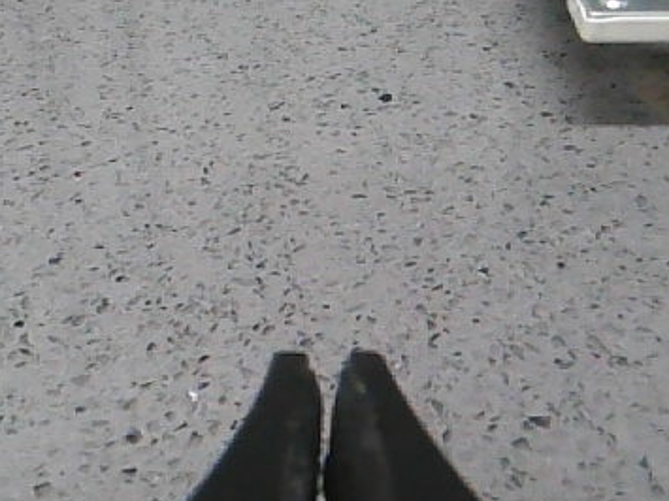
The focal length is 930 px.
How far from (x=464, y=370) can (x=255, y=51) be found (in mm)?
140

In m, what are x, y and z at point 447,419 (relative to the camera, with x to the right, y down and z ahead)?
(0.021, 0.030, 0.173)

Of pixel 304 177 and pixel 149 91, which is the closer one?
pixel 304 177

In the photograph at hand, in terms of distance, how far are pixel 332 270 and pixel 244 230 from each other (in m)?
0.025

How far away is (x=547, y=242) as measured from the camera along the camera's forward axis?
0.210m

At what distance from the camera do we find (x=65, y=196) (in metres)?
0.226

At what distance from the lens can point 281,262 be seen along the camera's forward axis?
207mm

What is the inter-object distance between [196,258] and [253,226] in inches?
0.64

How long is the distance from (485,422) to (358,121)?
0.104 meters

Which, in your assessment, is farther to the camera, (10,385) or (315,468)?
(10,385)

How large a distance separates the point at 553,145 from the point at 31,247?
0.430 ft

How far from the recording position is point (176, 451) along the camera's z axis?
6.68 inches

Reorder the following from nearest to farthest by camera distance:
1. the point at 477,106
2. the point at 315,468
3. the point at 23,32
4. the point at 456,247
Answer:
the point at 315,468 < the point at 456,247 < the point at 477,106 < the point at 23,32

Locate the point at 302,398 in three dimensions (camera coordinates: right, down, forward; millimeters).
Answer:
(-3, 15, 100)

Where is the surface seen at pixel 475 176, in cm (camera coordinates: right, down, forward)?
(3.5, -1.8, 23.0)

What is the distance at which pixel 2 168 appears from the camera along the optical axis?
23.7cm

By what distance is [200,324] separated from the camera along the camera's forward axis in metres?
0.193

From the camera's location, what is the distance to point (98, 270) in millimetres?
206

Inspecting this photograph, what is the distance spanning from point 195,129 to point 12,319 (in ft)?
0.252

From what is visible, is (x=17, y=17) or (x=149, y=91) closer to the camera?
(x=149, y=91)

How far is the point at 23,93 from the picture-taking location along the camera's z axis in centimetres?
26.5

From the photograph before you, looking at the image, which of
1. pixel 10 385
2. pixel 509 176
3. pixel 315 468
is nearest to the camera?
pixel 315 468

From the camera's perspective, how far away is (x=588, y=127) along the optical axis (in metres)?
0.246
